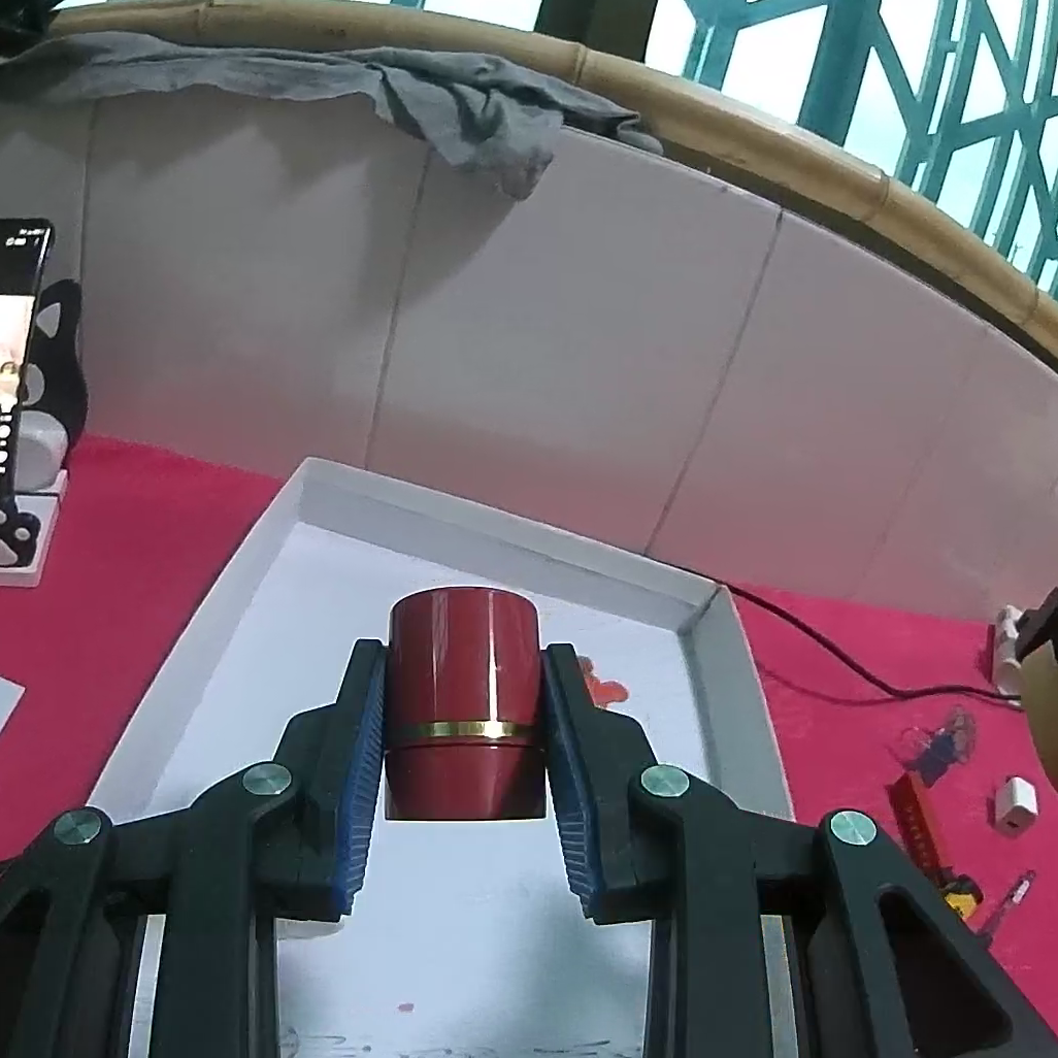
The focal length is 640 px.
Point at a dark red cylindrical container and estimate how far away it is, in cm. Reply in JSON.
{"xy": [464, 704], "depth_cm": 9.7}
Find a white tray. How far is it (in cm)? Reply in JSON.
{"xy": [304, 520], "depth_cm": 34.9}
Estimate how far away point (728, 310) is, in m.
0.33
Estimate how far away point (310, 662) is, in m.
0.28
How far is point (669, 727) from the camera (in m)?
0.30
